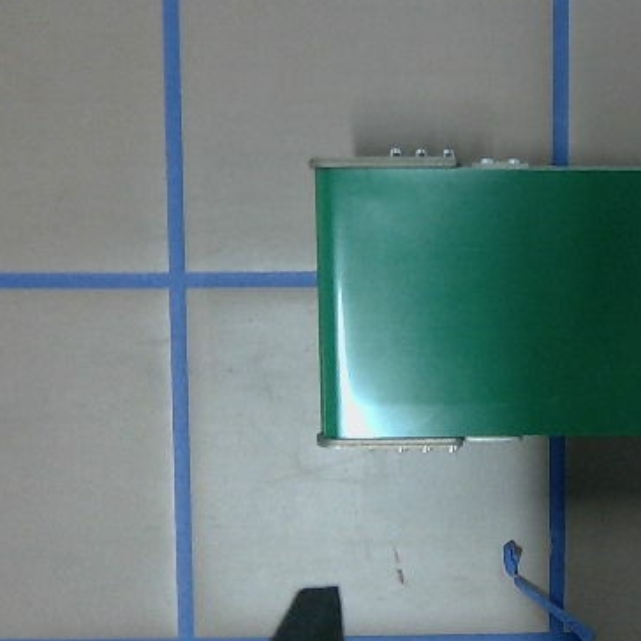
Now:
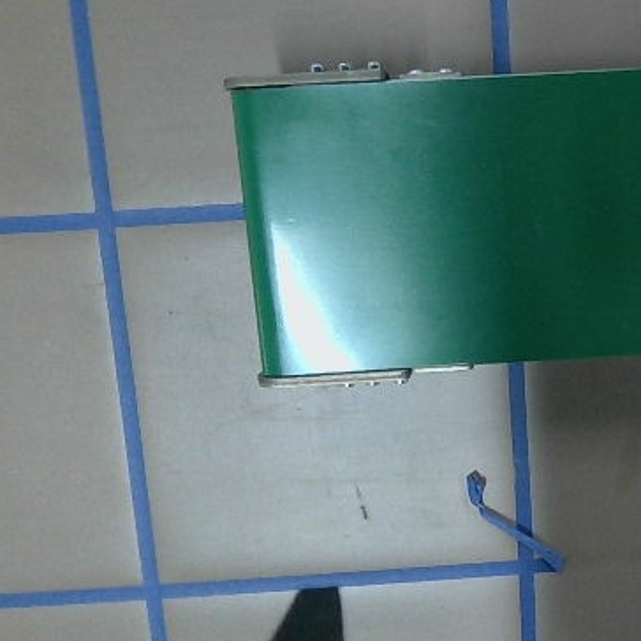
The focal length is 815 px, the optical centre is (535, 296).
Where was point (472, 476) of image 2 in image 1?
[509, 546]
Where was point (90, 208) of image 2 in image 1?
[164, 269]
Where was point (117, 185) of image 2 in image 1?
[191, 249]
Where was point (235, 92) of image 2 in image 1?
[318, 170]
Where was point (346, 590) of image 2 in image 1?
out of view
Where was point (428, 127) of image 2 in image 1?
[495, 212]
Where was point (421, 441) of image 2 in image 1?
[460, 508]
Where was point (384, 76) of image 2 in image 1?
[456, 163]
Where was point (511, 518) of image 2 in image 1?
[544, 589]
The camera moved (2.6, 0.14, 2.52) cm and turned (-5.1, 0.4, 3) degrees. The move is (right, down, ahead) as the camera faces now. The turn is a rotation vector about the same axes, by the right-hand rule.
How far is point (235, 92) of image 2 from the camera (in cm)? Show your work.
Same point in image 1: (318, 170)
Lens distortion: small
With the camera's turn undone = (318, 170) rotated by (5.1, -0.4, -3) degrees = (300, 106)
Disparity in x = 300 - 235 = 65 px
Pixels from centre = 300 - 535 = -235 px
Depth = (focal length * move right - pixels from centre * move ahead) / disparity = (815 * 2.6 - (-235) * 2.52) / 65 = (2119 - (-592.2)) / 65 = 2711.2 / 65 = 41.7 cm
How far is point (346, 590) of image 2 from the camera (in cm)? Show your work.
Same point in image 1: out of view, so can't triangulate
Depth ≈ 52.8 cm
